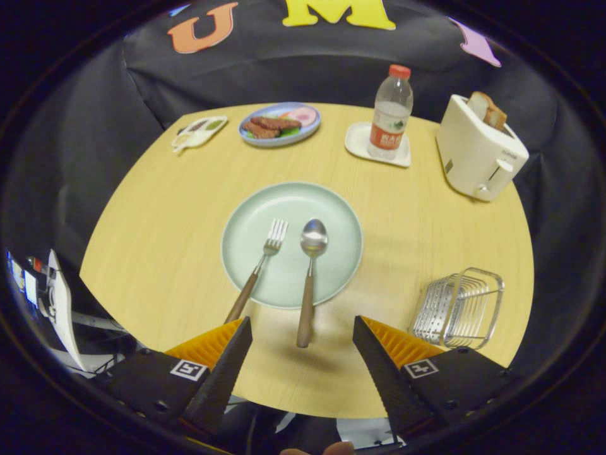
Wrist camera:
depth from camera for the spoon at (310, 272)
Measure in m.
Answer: That's 0.252 meters.
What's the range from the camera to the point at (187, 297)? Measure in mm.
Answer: 254 millimeters, roughly.
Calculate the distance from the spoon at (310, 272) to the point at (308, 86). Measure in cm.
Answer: It's about 69.3 centimeters.
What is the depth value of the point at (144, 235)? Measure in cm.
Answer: Maybe 32.4 centimeters.
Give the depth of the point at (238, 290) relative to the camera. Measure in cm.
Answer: 23.6 centimeters, roughly.
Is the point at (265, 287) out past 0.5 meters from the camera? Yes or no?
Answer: No
